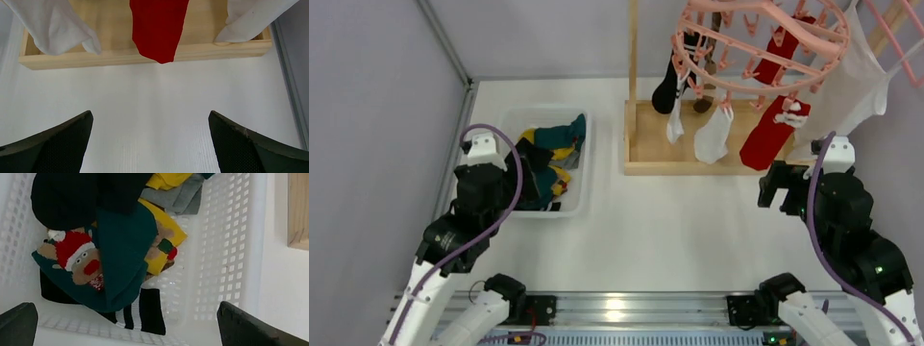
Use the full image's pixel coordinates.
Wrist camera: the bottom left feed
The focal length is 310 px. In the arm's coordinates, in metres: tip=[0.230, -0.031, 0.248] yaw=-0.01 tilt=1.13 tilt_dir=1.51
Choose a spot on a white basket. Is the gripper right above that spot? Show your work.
White basket: pixel (236, 278)
Spot straight below the gripper: (108, 330)
Error right in the image ≈ 0.128 m
Error up in the image ≈ 0.052 m
Image right, in the arm's axes = (cos(yaw), sin(yaw)) = (cos(-0.01), sin(-0.01)) = (1.000, -0.010)
Image up, in the arm's axes = (-sin(yaw), cos(yaw)) = (0.010, 1.000)
Move = error right × image right + error up × image up = 0.128 × (1.000, -0.010) + 0.052 × (0.010, 1.000) = (0.129, 0.051) m
Goal = tip + move = (0.230, -0.031) + (0.129, 0.051) = (0.359, 0.020) m
Distance to move = √(0.129² + 0.051²) = 0.139 m
Lined up (within 0.02 m)? 0.139 ≥ 0.02, so no
